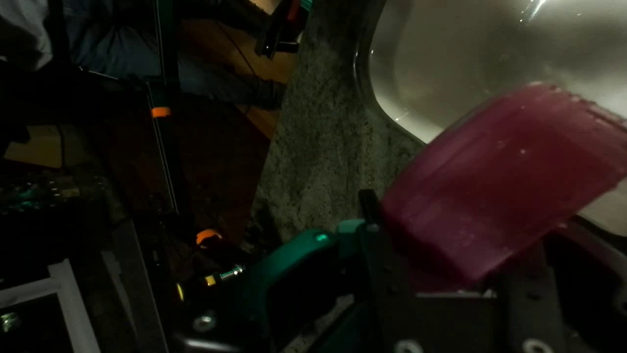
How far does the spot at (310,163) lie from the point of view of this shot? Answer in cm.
45.3
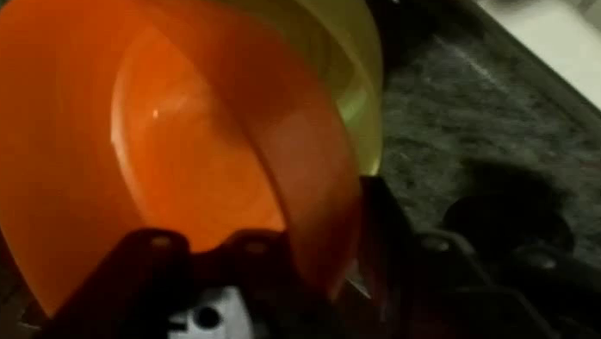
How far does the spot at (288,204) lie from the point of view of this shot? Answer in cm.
12.8
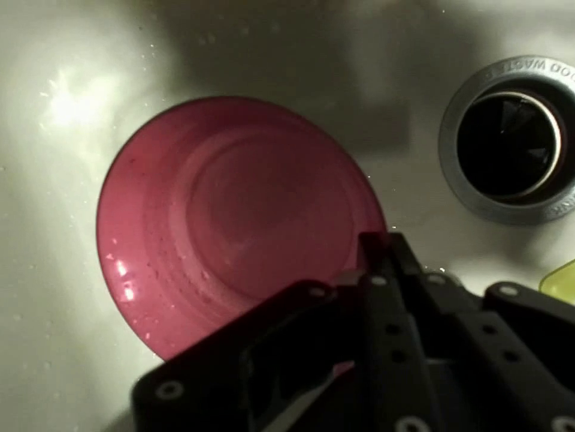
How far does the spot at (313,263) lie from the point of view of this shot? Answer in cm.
20.4
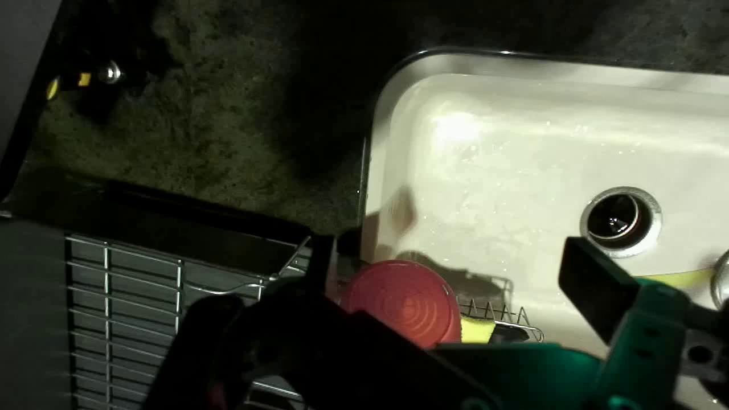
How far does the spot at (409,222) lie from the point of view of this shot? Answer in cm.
67.0
